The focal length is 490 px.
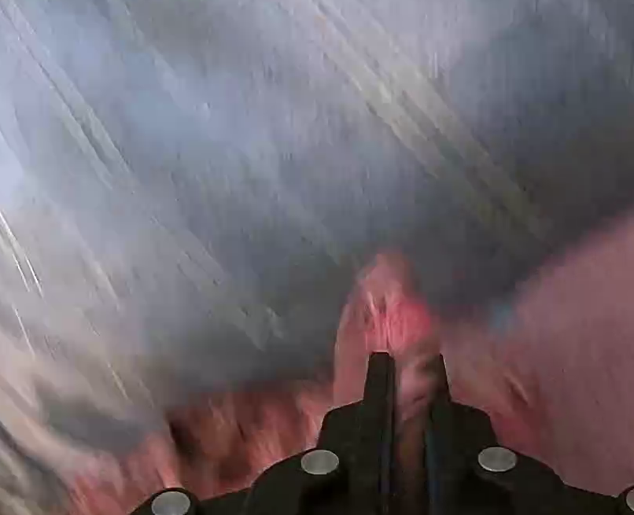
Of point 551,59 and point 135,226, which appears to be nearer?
point 551,59

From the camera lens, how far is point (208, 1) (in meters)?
0.180

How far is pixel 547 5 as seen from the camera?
0.458ft

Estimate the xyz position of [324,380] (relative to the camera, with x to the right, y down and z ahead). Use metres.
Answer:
(0.003, 0.069, 0.268)

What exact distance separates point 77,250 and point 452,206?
0.232 metres

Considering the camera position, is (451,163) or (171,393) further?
(171,393)

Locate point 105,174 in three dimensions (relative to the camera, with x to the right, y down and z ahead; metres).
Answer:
(-0.119, -0.044, 0.247)

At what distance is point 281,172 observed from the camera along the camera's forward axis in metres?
0.209

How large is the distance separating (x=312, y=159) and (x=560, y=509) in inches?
6.57

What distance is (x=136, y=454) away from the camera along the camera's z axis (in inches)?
15.78

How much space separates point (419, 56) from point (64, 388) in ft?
1.322

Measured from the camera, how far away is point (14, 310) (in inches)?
13.97

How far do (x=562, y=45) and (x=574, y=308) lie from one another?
0.337ft

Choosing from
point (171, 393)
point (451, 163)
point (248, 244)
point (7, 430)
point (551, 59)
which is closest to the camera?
point (551, 59)

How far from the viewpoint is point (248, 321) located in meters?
0.266

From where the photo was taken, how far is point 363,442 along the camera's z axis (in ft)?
0.285

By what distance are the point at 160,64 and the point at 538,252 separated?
0.190 m

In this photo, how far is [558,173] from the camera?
172mm

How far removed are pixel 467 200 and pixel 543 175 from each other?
0.033 m

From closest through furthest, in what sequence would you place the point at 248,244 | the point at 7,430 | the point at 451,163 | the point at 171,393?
1. the point at 451,163
2. the point at 248,244
3. the point at 171,393
4. the point at 7,430

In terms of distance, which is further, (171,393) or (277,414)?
(171,393)

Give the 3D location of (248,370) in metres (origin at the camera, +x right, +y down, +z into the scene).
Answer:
(-0.043, 0.069, 0.290)

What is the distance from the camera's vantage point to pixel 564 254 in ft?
0.626
